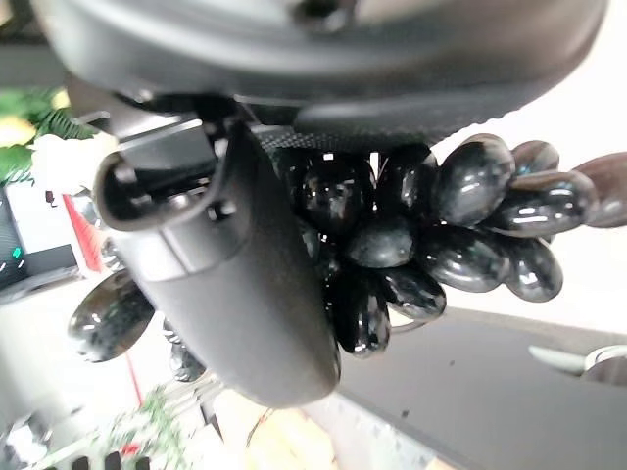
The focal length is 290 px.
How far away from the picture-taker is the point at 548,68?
0.160 feet

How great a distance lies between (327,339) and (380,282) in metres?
0.03

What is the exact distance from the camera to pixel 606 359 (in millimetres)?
456

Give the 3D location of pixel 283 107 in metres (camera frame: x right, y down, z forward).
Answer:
(-0.005, -0.026, 0.057)

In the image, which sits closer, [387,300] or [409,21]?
[409,21]

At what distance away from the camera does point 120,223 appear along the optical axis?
5.0 centimetres

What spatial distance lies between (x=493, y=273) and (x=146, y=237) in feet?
0.30

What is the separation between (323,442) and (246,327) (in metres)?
0.71

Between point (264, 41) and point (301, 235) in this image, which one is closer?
point (264, 41)

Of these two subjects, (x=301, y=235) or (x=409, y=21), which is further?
(x=301, y=235)

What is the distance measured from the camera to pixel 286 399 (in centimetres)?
8.0

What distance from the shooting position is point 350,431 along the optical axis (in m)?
0.57

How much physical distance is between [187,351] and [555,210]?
4.86 inches

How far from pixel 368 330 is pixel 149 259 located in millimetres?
63

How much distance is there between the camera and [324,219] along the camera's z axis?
8.8cm

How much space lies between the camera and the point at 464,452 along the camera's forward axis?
0.39m

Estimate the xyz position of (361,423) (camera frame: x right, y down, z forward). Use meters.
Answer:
(0.092, 0.327, 0.529)

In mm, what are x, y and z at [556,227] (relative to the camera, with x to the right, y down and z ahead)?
(68, -4, 81)

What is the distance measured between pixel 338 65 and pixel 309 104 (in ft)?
0.04

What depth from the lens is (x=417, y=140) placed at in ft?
0.25

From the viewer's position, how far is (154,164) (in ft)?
0.18
